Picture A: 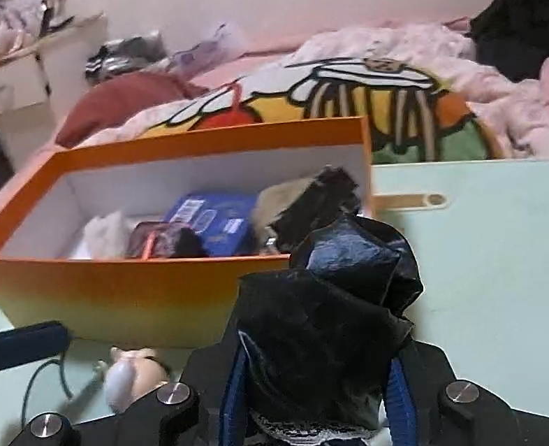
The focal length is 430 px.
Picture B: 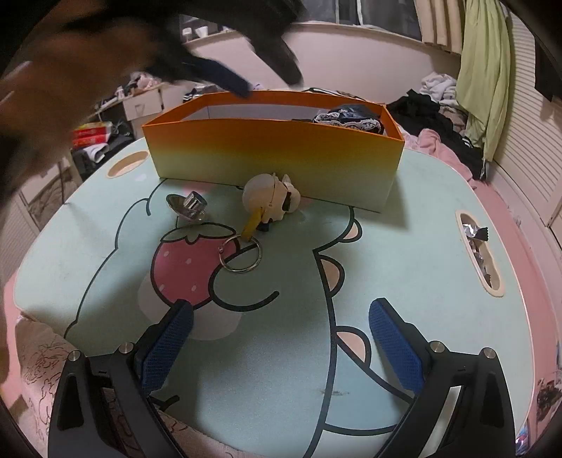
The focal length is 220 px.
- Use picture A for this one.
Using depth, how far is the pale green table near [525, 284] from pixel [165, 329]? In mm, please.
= 198
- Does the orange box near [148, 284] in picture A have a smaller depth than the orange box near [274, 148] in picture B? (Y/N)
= N
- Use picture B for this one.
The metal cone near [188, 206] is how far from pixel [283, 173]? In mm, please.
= 79
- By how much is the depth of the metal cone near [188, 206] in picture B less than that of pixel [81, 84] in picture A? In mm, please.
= 1228
